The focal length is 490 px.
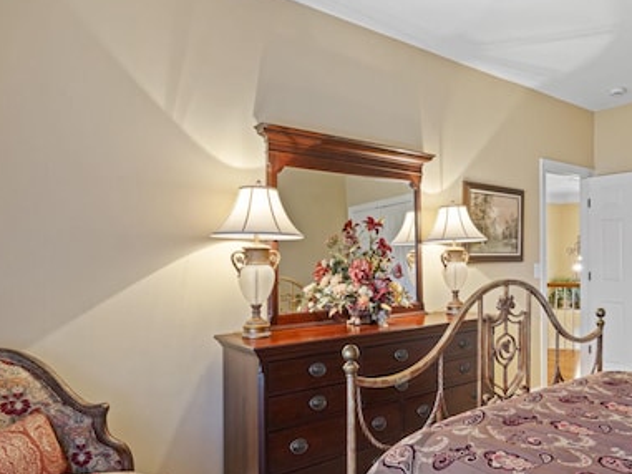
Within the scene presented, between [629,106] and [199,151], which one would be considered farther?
[629,106]

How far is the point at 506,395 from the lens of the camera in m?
1.99

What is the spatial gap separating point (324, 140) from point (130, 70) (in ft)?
3.34

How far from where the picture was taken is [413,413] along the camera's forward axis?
8.61ft

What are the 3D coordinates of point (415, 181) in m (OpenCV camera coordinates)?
(0.69, -0.38, 3.29)

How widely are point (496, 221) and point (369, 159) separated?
53.5 inches

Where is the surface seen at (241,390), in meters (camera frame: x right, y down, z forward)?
(-0.33, 0.73, 2.39)

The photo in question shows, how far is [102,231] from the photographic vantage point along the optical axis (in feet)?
7.90

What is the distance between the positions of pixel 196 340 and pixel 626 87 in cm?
392

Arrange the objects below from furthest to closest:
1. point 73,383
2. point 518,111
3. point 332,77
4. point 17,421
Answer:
point 518,111 → point 332,77 → point 73,383 → point 17,421

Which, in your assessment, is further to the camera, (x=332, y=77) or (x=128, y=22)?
(x=332, y=77)

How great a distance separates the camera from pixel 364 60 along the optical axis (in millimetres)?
3172

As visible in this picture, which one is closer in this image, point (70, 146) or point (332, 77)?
point (70, 146)

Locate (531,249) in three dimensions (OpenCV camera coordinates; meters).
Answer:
(1.86, 0.11, 3.99)

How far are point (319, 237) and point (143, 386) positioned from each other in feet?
3.81

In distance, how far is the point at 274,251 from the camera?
272 cm

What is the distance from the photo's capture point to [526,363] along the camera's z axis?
193 cm

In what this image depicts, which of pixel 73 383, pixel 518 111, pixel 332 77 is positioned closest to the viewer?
pixel 73 383

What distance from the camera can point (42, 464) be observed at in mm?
1876

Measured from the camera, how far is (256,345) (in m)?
2.22

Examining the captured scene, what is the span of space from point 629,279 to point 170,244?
12.7 ft

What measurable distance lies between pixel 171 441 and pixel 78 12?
202 centimetres

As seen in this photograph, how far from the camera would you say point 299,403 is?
7.47 ft
